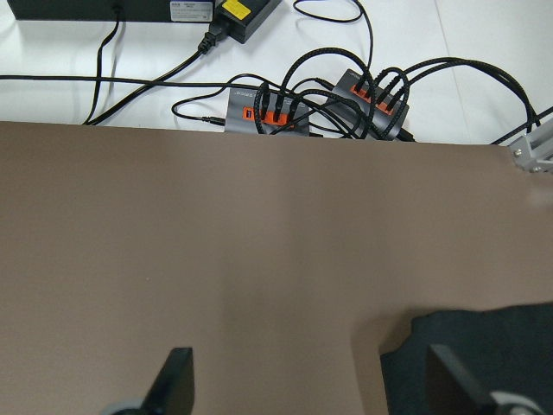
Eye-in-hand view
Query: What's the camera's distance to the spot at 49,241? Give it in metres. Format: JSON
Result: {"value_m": 0.305}
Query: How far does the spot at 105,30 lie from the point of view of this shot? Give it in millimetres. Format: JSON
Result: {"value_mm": 458}
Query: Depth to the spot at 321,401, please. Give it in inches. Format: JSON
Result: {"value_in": 11.8}
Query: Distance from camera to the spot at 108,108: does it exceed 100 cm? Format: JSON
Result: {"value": false}
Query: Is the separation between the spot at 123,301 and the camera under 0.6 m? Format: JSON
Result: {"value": true}
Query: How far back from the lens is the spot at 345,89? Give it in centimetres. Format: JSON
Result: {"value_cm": 46.7}
